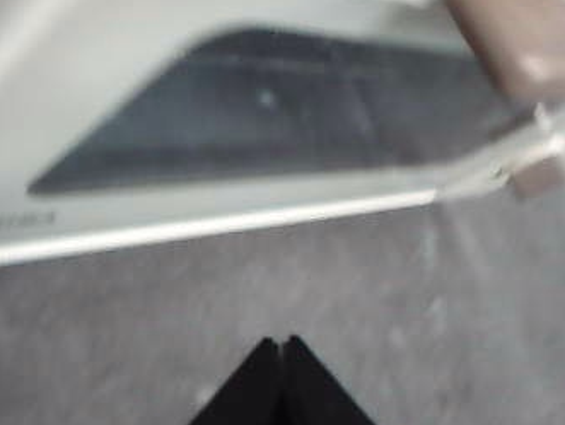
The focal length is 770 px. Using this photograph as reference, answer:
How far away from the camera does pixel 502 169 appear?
0.413 meters

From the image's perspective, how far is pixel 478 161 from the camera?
1.247 ft

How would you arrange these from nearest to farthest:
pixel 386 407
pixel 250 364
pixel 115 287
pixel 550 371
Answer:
pixel 250 364, pixel 115 287, pixel 386 407, pixel 550 371

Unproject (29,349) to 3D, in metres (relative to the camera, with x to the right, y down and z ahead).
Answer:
(-0.086, 0.046, 0.268)

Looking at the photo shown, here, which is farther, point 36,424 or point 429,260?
point 429,260

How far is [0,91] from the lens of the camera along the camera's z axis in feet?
0.468

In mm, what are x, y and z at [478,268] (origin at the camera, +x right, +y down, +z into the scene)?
(122, 35, 485)

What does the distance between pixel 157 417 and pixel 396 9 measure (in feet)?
0.608

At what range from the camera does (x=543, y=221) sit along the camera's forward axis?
577 mm

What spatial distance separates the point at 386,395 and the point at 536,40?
25.5 centimetres

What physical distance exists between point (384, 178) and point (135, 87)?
0.200 m

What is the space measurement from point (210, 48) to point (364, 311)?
0.259 metres

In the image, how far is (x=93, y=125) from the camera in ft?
0.569

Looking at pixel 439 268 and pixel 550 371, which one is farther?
pixel 550 371

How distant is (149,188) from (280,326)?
136 millimetres

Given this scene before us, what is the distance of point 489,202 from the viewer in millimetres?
532

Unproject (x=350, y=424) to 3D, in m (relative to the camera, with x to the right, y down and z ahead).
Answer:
(0.008, 0.024, 0.091)

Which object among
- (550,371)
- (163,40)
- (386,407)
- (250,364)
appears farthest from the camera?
(550,371)

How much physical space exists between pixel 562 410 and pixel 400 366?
5.71 inches

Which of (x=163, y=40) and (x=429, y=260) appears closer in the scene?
(x=163, y=40)

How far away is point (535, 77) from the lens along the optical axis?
0.153m

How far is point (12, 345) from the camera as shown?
10.40 inches

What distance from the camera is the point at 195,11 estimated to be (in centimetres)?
13.9
